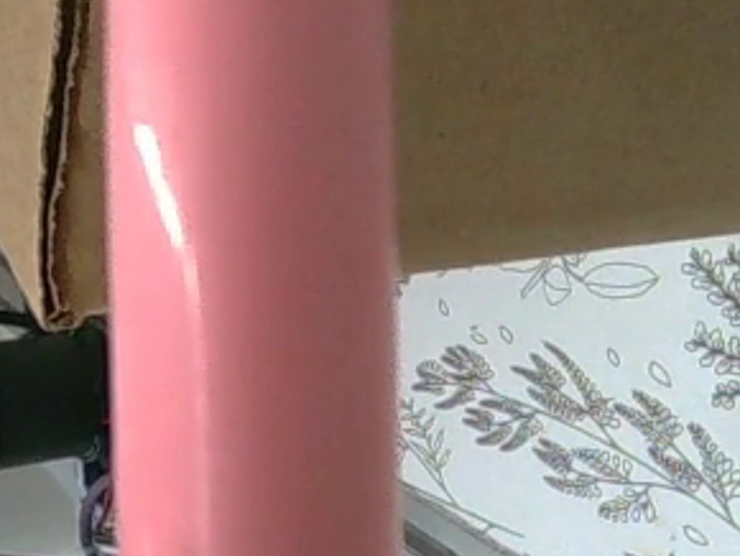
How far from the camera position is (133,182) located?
1.85 inches

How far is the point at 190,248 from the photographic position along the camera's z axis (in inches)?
1.78

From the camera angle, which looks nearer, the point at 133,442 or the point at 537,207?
the point at 133,442

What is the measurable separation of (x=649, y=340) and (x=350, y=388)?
0.659 feet

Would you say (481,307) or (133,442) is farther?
(481,307)

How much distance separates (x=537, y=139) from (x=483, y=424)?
18.1 centimetres

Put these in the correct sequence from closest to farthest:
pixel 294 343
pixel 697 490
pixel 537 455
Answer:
pixel 294 343 → pixel 697 490 → pixel 537 455

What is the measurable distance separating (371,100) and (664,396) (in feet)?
0.658

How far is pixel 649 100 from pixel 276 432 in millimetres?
83

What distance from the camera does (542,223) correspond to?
0.380 feet

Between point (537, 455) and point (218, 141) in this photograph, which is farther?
point (537, 455)

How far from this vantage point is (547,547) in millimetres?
266

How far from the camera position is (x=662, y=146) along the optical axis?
121 millimetres

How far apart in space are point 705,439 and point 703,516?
0.058ft

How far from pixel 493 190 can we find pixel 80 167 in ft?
0.151

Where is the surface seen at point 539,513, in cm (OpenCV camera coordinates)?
(4.5, 6.3, 26.7)

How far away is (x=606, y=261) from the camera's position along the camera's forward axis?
9.64 inches

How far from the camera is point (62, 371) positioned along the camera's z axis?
45.3cm

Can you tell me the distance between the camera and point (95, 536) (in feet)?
1.693

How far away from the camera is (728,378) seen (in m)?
0.221

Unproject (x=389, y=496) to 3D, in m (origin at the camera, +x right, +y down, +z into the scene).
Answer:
(0.001, 0.011, 0.048)

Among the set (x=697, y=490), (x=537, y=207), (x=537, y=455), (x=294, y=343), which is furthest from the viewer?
(x=537, y=455)

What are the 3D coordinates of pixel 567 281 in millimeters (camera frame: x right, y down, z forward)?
(47, 2, 254)
